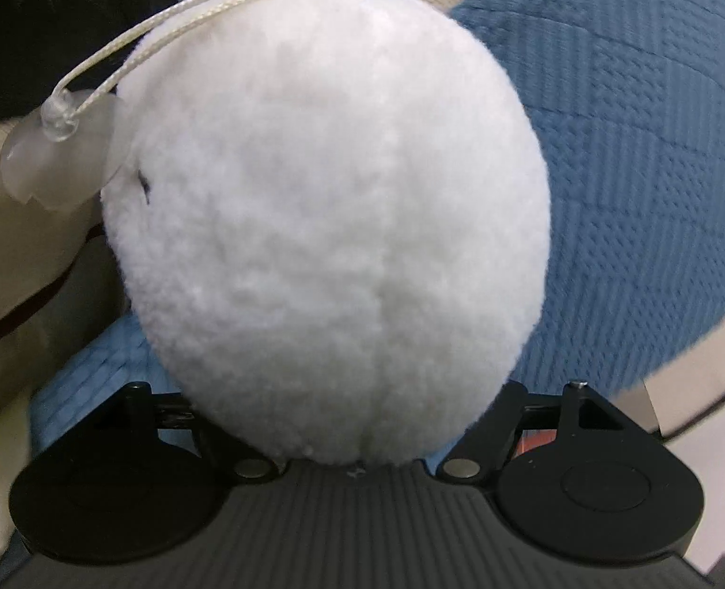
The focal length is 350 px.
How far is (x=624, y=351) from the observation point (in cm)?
21.8

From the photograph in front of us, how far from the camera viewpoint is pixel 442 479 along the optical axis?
64mm

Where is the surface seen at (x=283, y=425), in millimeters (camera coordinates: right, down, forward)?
(-17, 28, 71)

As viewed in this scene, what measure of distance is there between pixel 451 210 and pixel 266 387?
1.89 inches

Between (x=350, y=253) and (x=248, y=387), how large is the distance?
0.115ft

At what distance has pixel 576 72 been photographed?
141 mm

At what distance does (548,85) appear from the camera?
6.00 inches

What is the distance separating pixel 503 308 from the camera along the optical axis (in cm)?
6.6

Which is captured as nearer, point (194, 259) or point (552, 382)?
point (194, 259)

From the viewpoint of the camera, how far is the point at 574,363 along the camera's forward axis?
0.779 ft

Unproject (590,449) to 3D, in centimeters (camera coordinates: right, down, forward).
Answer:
(5.1, 3.5, 6.2)

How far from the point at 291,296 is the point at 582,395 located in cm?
8.8

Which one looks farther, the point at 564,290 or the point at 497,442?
the point at 564,290

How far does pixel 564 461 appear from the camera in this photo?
0.198 feet

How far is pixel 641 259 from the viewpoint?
0.181 metres

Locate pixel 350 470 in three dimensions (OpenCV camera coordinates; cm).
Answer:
(-0.2, 3.6, 6.6)

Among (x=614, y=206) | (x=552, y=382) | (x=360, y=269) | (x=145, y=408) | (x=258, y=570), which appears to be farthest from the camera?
(x=552, y=382)

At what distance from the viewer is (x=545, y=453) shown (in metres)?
0.064

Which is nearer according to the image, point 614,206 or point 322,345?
point 322,345

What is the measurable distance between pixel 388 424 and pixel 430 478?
0.047 ft

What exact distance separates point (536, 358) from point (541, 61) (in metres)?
0.207

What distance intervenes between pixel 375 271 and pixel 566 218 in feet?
0.594

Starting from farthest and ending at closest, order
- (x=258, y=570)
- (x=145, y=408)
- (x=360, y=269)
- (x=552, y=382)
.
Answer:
(x=552, y=382) > (x=145, y=408) > (x=360, y=269) > (x=258, y=570)
